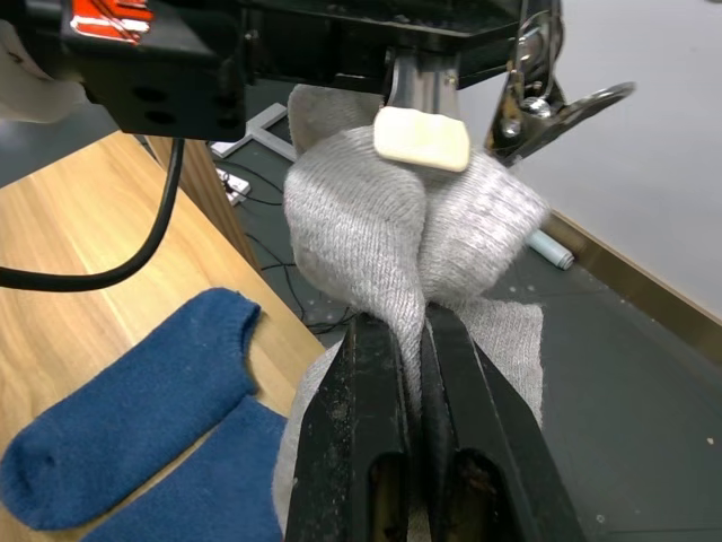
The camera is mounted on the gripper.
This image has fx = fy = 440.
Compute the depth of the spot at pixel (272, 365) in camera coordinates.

30.2 cm

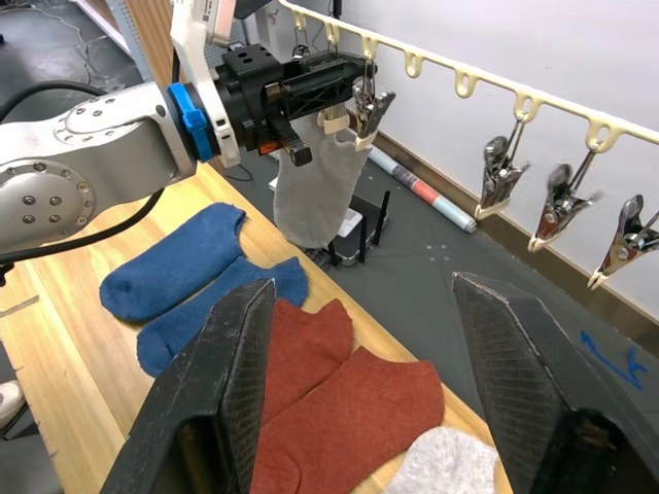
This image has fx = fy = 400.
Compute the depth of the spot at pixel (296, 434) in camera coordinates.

33.2 cm

